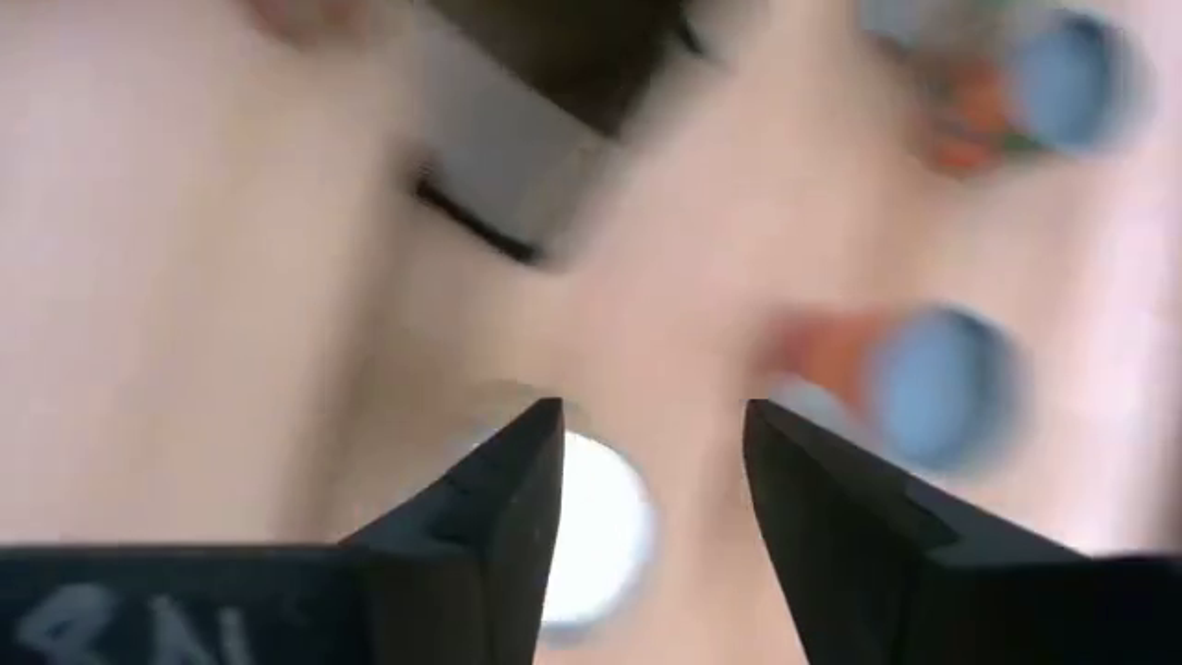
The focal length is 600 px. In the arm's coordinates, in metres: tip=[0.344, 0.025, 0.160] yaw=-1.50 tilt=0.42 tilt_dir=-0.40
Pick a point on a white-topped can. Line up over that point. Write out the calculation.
White-topped can: pixel (595, 521)
Going straight down, the gripper lands at: (540, 375)
Error right in the image ≈ 0.027 m
Error up in the image ≈ -0.071 m
Image right, in the arm's axes = (cos(yaw), sin(yaw)) = (cos(-1.50), sin(-1.50)) = (0.071, -0.997)
Image up, in the arm's axes = (-sin(yaw), cos(yaw)) = (0.997, 0.071)
Move = error right × image right + error up × image up = 0.027 × (0.071, -0.997) + (-0.071) × (0.997, 0.071) = (-0.069, -0.032) m
Target = tip + move = (0.344, 0.025) + (-0.069, -0.032) = (0.275, -0.007) m
Distance to move = √((-0.069)² + (-0.032)²) = 0.076 m
Already lined up (within 0.02 m)? 0.076 ≥ 0.02, so no
